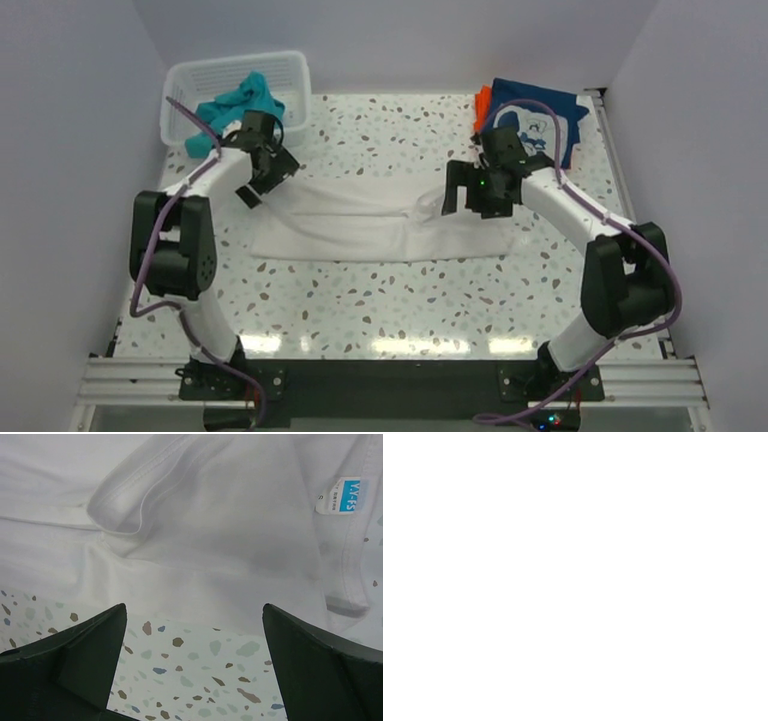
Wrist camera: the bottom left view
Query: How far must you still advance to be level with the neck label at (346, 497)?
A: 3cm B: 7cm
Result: B
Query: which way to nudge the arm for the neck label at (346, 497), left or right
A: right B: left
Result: A
